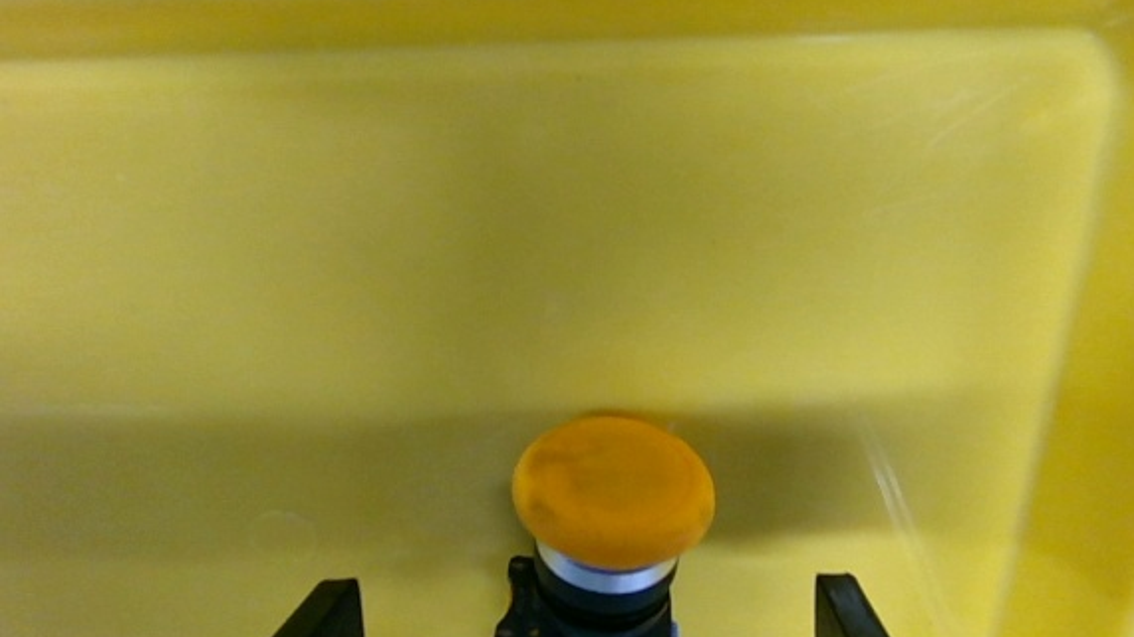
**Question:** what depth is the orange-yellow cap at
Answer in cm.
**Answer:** around 14.8 cm

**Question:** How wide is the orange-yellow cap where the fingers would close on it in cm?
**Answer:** around 3.8 cm

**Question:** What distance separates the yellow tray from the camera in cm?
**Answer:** around 14.4 cm

